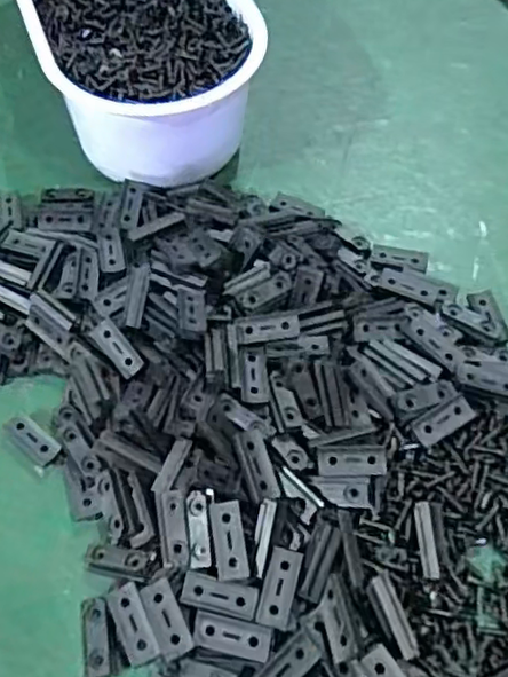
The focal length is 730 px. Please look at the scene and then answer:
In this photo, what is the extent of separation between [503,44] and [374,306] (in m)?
0.29

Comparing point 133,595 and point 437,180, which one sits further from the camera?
point 437,180

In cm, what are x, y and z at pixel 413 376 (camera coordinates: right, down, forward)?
(8.5, 2.0, 39.6)

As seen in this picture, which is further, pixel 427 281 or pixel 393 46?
pixel 393 46

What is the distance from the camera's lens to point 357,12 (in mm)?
600

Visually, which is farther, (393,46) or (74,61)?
(393,46)

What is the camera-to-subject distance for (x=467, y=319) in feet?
1.39

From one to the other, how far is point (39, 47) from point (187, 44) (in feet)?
0.31

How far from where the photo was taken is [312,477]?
37.3 cm

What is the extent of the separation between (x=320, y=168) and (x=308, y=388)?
190mm

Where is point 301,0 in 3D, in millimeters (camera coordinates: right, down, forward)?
(41, -287, 609)

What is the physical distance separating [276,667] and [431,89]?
41.6 cm

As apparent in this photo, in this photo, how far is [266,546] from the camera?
0.35m

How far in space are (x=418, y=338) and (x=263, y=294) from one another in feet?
0.29

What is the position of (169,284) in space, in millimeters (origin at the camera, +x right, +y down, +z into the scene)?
(-48, -31, 417)

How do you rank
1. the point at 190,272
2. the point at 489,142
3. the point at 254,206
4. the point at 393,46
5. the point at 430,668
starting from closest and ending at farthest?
1. the point at 430,668
2. the point at 190,272
3. the point at 254,206
4. the point at 489,142
5. the point at 393,46

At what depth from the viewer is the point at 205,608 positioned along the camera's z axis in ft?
1.11

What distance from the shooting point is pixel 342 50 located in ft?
1.88

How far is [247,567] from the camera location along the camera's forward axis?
1.126 feet

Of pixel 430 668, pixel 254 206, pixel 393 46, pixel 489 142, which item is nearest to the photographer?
pixel 430 668

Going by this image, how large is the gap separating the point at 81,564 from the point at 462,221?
1.024 ft

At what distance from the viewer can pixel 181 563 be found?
1.151 ft

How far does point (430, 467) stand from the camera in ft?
1.24
